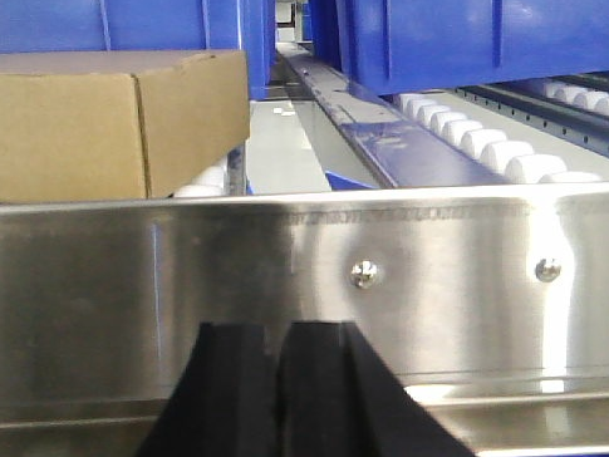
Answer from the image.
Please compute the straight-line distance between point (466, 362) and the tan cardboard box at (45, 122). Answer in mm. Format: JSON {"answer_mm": 173}
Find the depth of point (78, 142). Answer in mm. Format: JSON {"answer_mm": 228}
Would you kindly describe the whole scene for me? A shiny metal rail with two round bolt-like fittings runs across the front, and dark gripper fingers reach up from the bottom of the view. Behind the rail, a tan cardboard box sits on the left, while rows of white rollers run back on the right. Blue plastic bins or panels fill the background.
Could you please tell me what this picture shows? It shows a cardboard box resting near the metal edge of what looks like a conveyor or roller rack, with blue plastic containers behind it.
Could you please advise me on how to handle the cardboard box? Please grip it gently but securely by its sides, and lift it clear of the metal rail.
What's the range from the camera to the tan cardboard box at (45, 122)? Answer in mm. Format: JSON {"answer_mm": 229}
